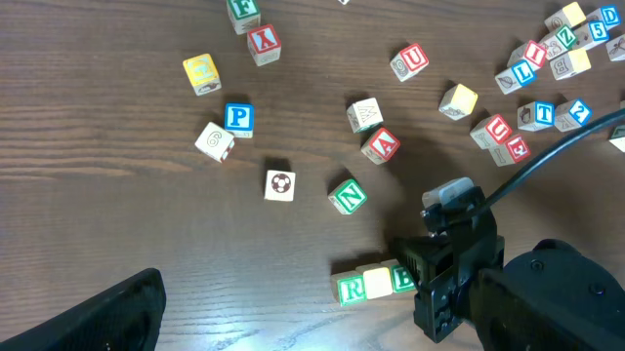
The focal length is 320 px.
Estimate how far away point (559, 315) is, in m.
0.068
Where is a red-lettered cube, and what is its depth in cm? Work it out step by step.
Location: (381, 146)
Edge pixels: (370, 158), (392, 134)
Span in the image = sqrt((392 - 370)**2 + (158 - 134)**2) = 33 px
Actual span ~ 3.7 cm
Depth = focal length * actual span / span in the image = 320 * 3.7 / 33 = 35.9 cm
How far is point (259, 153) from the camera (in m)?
0.370
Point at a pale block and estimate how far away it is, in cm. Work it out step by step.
Location: (376, 274)
Edge pixels: (371, 264), (379, 296)
Span in the image = sqrt((379 - 371)**2 + (296 - 264)**2) = 33 px
Actual span ~ 3.5 cm
Depth = focal length * actual span / span in the image = 320 * 3.5 / 33 = 33.9 cm
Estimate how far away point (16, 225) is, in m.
0.315
